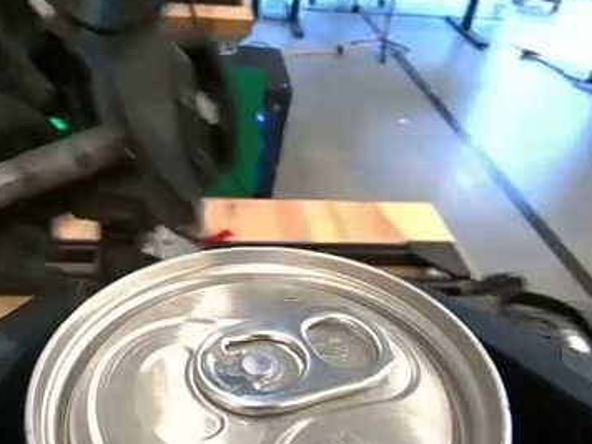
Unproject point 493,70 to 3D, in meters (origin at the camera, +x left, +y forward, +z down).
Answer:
(-1.272, 3.809, -1.001)

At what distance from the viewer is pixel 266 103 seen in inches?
73.89

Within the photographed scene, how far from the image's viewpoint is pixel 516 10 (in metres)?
4.504

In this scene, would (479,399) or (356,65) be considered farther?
(356,65)

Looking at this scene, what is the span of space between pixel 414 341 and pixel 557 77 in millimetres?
4223

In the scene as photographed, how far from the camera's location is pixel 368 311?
0.077 m

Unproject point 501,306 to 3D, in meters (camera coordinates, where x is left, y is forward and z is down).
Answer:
(-0.113, 0.327, 0.047)

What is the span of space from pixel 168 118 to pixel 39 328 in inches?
4.35

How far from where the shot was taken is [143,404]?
0.062 m

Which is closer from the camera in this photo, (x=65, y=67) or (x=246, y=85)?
(x=65, y=67)

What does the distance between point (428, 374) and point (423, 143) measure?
285.3 cm

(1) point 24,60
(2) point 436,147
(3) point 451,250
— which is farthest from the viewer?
(2) point 436,147

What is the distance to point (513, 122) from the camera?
10.389 feet

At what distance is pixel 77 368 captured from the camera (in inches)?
2.57

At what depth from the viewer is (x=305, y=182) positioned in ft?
7.809

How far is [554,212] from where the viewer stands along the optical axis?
96.58 inches

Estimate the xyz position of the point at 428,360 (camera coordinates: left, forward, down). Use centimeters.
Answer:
(-1.6, 7.2, 1.7)

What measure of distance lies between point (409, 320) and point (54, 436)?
0.157ft

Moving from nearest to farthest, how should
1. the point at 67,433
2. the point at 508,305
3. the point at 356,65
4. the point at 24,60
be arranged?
the point at 67,433 → the point at 24,60 → the point at 508,305 → the point at 356,65

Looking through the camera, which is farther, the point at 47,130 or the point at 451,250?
the point at 451,250

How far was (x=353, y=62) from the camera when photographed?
3669 mm

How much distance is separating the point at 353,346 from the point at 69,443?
37 mm

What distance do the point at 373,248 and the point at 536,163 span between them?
240.7cm
